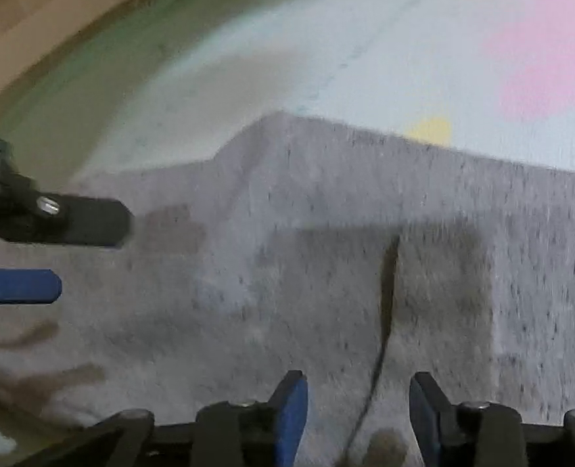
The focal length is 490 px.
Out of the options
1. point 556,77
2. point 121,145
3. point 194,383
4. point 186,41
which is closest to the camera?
point 194,383

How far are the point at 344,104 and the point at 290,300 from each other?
0.17 meters

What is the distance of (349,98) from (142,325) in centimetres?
20.6

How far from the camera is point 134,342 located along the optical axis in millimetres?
235

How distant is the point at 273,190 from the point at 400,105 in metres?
0.11

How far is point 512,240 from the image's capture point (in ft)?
0.62

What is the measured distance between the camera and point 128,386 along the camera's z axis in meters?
0.22

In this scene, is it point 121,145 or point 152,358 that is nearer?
point 152,358

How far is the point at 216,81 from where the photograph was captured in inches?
17.27

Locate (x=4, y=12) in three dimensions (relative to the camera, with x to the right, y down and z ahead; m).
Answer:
(-0.456, -0.353, 0.625)

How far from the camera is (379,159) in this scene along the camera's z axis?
257mm

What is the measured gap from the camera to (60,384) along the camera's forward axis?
0.23m

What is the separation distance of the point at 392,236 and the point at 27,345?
22.0cm

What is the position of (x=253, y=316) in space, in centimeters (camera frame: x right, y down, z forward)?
(-1.5, 3.6, 21.5)

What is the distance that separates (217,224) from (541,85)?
0.22m

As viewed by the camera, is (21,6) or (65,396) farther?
(21,6)

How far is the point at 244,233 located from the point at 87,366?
109mm

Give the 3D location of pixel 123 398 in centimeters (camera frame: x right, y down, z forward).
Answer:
(-7.9, 7.5, 21.3)

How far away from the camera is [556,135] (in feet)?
0.79

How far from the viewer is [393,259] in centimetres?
20.9

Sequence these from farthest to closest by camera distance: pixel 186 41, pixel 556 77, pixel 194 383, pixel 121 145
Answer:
pixel 186 41 > pixel 121 145 > pixel 556 77 > pixel 194 383

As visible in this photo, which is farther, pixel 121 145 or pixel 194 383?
pixel 121 145

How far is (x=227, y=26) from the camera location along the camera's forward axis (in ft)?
1.85
